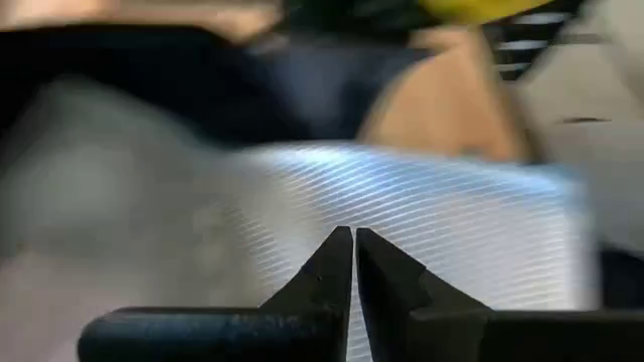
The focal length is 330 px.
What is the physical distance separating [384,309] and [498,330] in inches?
1.57

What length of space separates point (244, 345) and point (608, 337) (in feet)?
0.129

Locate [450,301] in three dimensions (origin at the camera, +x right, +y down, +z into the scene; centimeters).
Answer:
(2.3, 2.2, 6.0)

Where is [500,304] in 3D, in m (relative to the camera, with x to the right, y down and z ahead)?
(0.083, 0.057, 0.153)

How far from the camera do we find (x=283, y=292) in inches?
2.48

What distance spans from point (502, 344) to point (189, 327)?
0.034 metres

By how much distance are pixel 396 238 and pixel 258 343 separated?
0.443ft

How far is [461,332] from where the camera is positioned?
0.043 m

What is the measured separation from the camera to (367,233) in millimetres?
98

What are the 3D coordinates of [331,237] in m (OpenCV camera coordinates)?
(0.002, 0.015, 0.094)

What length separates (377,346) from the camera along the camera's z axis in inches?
3.13

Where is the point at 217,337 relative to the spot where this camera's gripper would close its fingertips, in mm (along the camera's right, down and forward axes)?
(-21, -3, -76)

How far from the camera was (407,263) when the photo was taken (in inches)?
3.02

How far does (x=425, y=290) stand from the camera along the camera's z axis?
0.210 ft

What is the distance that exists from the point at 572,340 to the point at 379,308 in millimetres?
46

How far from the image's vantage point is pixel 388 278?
0.070 metres

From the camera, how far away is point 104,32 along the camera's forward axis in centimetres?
20.0

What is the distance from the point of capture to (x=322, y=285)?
6.5 centimetres

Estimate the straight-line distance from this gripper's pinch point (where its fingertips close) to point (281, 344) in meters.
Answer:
0.077
